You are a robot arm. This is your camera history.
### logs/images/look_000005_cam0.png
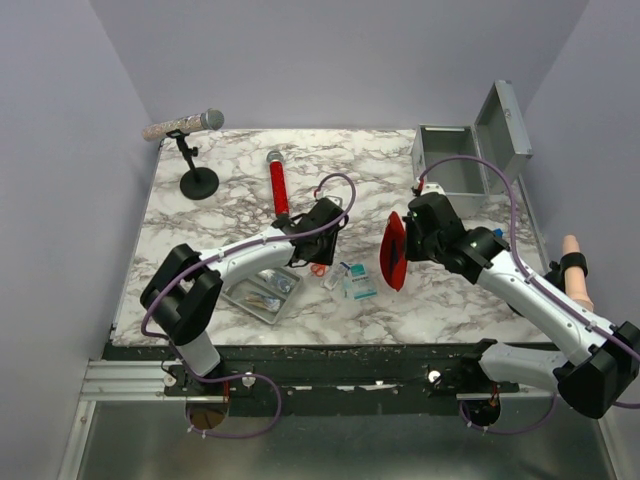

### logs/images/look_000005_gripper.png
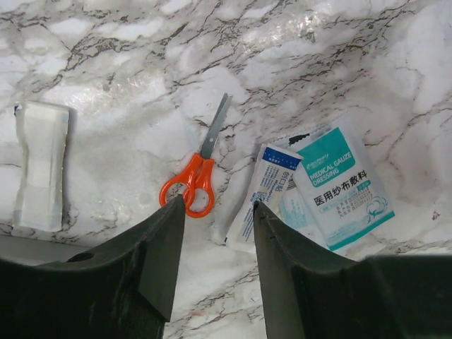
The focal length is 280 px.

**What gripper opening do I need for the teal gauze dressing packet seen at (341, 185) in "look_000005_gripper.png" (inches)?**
2.3 in.

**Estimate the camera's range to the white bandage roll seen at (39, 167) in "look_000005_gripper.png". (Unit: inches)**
6.9 in.

